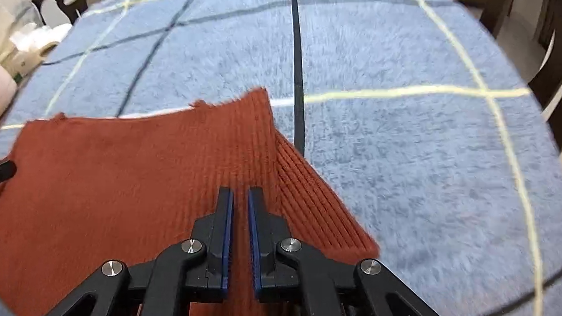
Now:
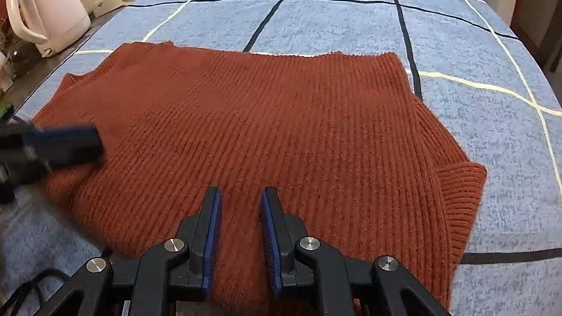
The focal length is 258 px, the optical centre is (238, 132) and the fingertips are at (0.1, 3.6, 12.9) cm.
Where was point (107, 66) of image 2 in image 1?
[15, 150]
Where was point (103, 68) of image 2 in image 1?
[14, 152]
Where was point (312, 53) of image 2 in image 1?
[176, 105]
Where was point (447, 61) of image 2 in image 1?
[350, 68]
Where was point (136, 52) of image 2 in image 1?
[35, 131]
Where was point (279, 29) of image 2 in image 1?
[153, 76]
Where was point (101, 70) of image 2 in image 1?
[12, 155]
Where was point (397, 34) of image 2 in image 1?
[286, 46]
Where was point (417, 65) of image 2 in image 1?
[306, 86]
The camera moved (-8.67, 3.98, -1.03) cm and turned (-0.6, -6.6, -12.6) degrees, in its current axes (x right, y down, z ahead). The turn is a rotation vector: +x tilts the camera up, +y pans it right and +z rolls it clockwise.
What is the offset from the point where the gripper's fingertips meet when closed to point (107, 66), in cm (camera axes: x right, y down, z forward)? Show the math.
Match in image 1: (15, 150)
Lens distortion: too large to triangulate
Estimated depth ≈ 26.0 cm
Right of the camera ≈ -15.0 cm
Down from the camera ≈ -7.5 cm
From the fingertips = (right, down, depth) − fingertips = (-15.0, -7.5, 26.0) − (0.1, 3.6, 12.9) = (-15.1, -11.1, 13.1) cm
If I closed now, would that point be between the fingertips? no
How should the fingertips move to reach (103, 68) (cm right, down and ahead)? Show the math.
Match in image 1: (14, 152)
Lens distortion: too large to triangulate
Estimated depth ≈ 25.9 cm
Right of the camera ≈ -15.4 cm
Down from the camera ≈ -7.3 cm
From the fingertips = (right, down, depth) − fingertips = (-15.4, -7.3, 25.9) − (0.1, 3.6, 12.9) = (-15.5, -10.9, 13.0) cm
If I closed now, would that point be between the fingertips? no
